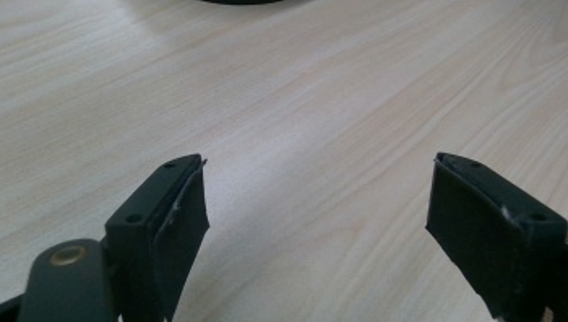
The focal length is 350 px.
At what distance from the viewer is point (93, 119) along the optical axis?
0.150 metres

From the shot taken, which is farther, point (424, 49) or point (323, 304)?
point (424, 49)

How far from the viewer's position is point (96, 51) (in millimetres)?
166

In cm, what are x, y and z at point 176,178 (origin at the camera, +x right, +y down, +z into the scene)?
(-2.6, 0.4, 8.5)

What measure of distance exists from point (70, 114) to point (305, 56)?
11.8 cm

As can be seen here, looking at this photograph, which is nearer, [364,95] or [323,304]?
[323,304]

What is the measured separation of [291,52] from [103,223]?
0.125 m

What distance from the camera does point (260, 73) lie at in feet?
0.593

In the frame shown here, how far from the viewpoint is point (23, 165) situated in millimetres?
136

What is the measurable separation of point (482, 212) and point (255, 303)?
0.087 meters

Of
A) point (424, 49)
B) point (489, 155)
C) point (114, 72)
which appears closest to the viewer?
point (114, 72)

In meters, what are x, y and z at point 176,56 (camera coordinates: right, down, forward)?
(-0.054, -0.052, 0.174)

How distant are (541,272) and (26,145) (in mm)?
171

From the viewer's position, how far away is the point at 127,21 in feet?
0.584

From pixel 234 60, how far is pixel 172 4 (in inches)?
1.95

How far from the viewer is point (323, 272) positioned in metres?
0.142

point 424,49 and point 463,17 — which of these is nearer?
point 424,49

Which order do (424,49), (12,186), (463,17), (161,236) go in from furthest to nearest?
(463,17) > (424,49) > (12,186) > (161,236)

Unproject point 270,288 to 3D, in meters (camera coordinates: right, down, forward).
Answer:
(-0.005, 0.048, 0.135)

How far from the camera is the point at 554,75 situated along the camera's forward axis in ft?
0.762

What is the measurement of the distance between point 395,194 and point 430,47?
10.9 cm

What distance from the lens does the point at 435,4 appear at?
24.1 centimetres

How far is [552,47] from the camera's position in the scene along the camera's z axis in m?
0.247
